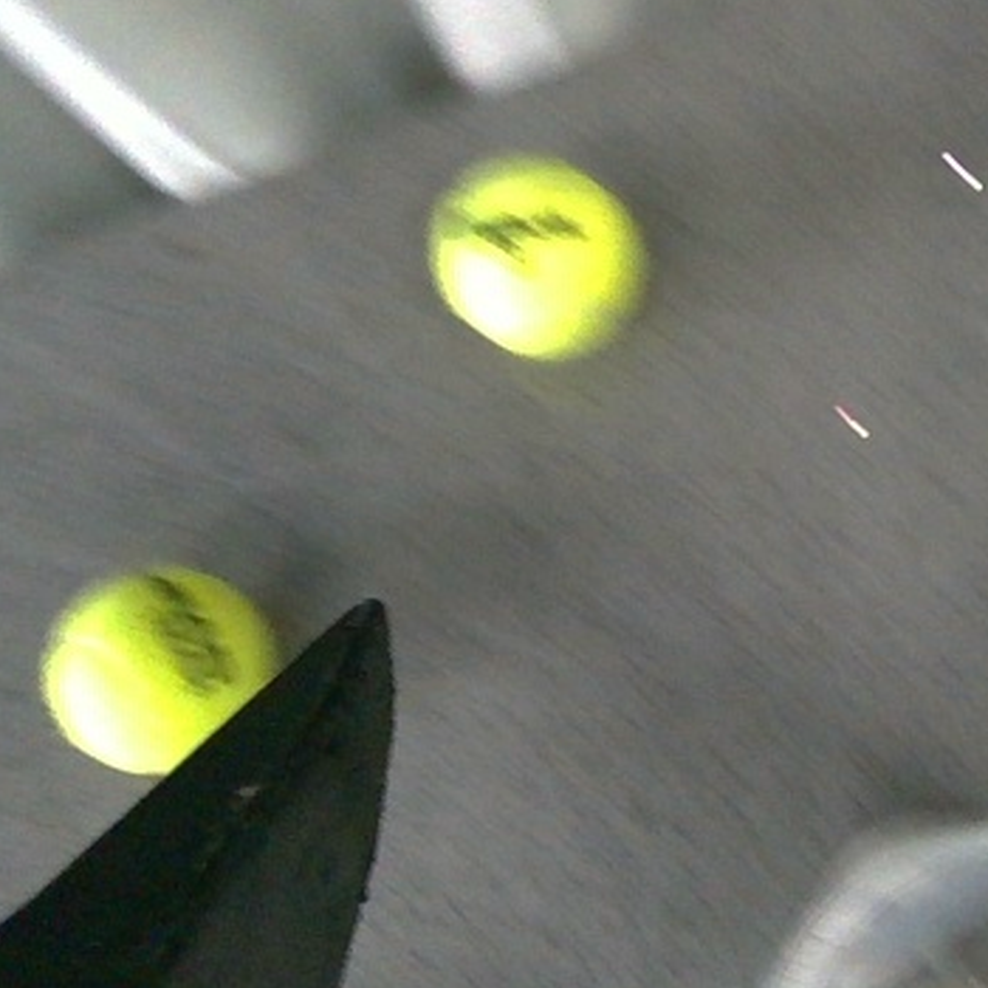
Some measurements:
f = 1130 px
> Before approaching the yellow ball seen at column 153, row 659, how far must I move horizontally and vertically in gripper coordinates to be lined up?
left by 0.160 metres, down by 0.173 metres
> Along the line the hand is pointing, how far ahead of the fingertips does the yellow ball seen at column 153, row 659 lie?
0.183 metres
